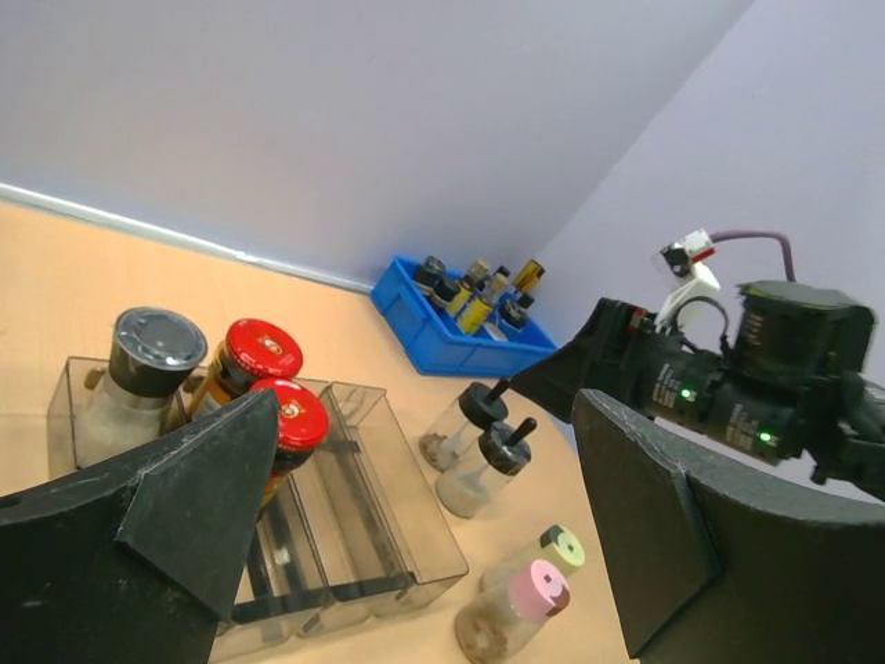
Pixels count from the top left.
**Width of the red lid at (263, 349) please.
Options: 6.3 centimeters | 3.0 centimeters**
6.3 centimeters

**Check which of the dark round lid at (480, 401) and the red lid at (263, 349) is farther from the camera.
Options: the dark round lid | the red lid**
the dark round lid

